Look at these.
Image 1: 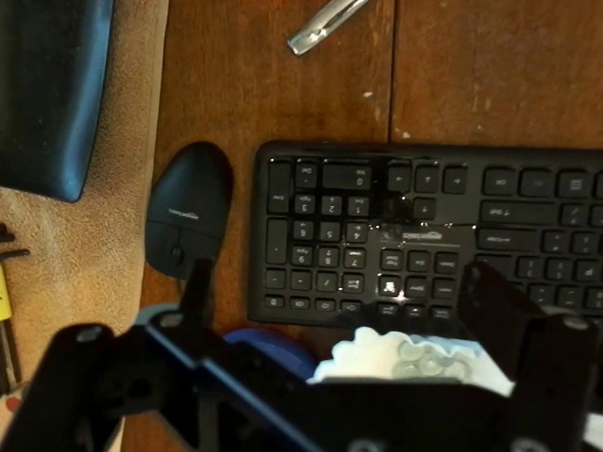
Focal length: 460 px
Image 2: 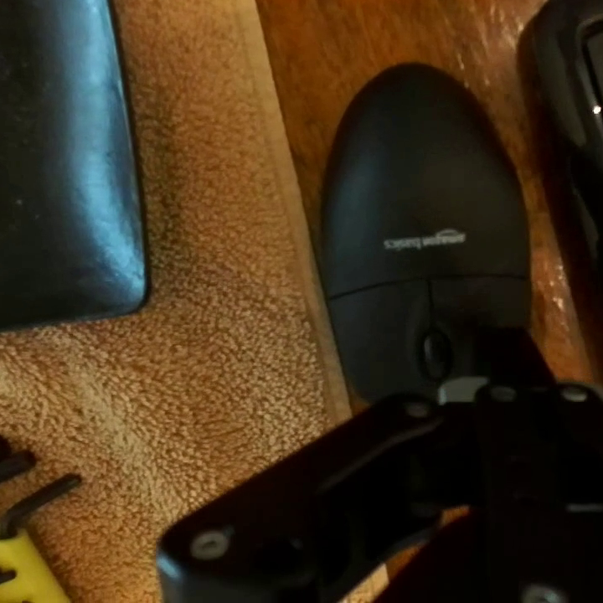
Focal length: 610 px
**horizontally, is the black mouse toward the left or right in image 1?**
left

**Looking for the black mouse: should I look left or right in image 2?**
right

